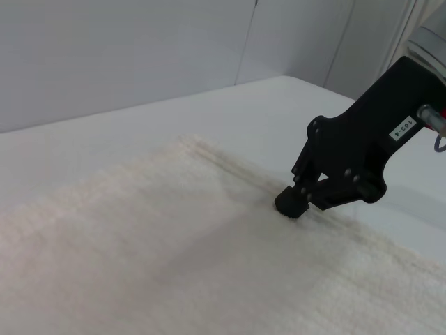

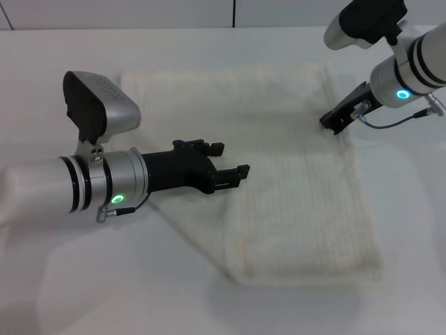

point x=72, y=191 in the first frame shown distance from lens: 32 centimetres
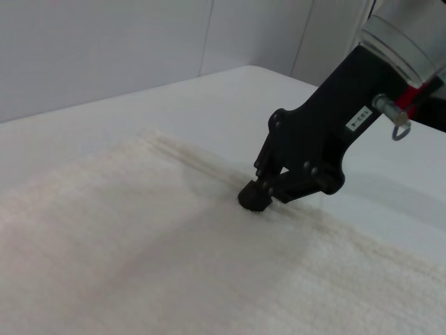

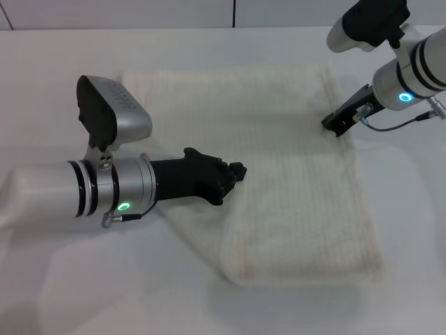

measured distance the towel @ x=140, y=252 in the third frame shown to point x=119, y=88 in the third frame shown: 28 centimetres
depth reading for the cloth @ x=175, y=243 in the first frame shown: 29 centimetres
